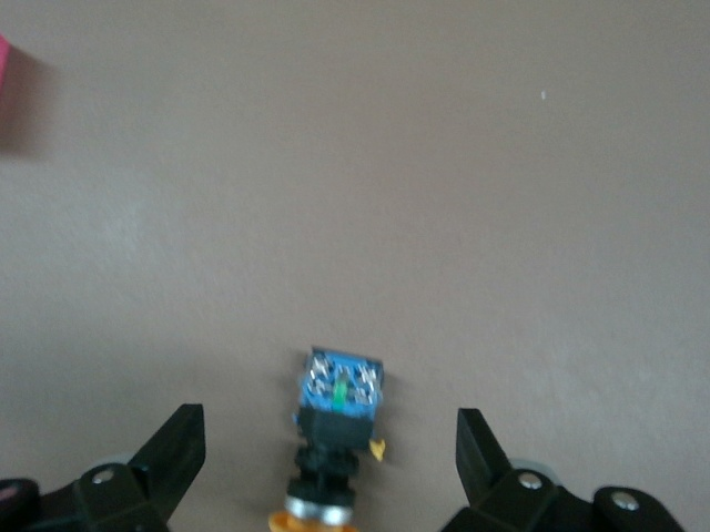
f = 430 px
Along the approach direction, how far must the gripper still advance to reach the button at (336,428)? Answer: about 1.1 centimeters
